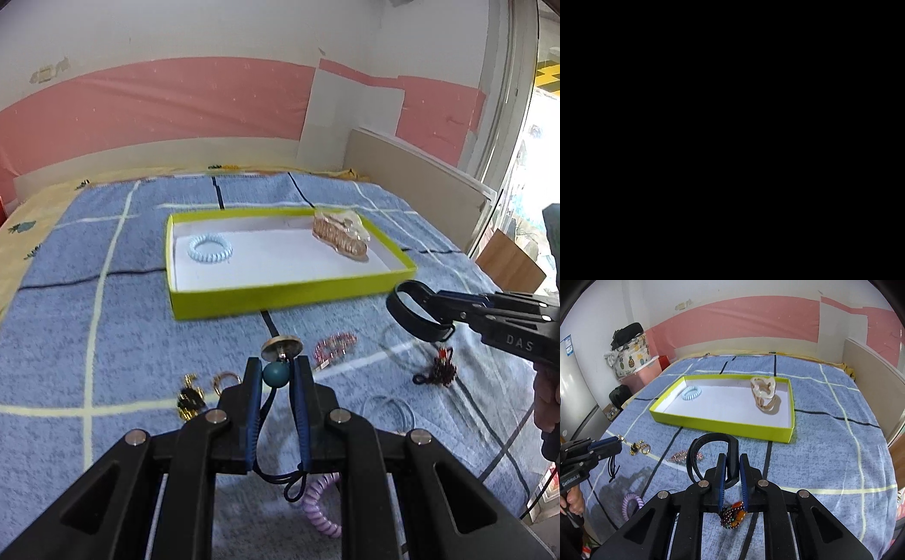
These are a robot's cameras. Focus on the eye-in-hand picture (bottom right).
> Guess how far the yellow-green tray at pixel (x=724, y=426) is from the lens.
19.9cm
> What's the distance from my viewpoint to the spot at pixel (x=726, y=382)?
31.3cm
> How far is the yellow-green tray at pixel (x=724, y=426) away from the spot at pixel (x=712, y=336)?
145.5cm
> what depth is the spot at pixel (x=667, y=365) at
148.9cm
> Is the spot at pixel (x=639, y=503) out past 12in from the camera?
no
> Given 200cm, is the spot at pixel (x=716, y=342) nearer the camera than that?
yes
